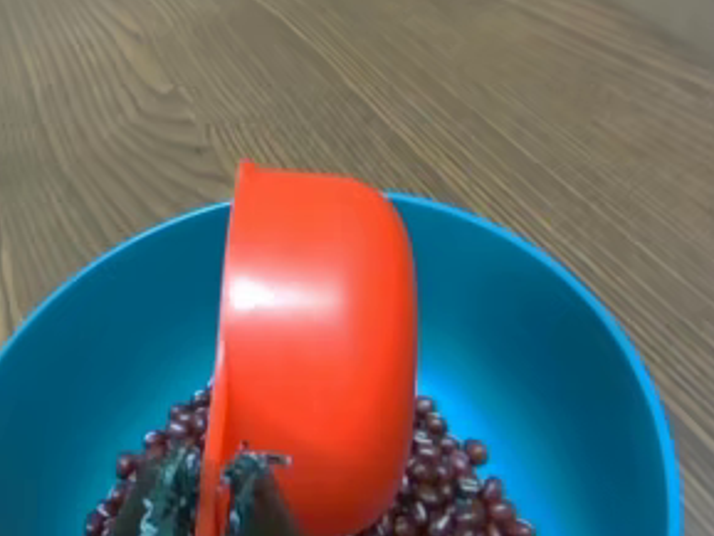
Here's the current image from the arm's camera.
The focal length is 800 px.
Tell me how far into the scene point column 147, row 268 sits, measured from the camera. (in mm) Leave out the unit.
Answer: 241
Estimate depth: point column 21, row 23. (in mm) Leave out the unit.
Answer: 573
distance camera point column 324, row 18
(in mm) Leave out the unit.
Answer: 519
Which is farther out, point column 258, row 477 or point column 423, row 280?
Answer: point column 423, row 280
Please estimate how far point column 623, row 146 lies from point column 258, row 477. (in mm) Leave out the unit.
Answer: 354
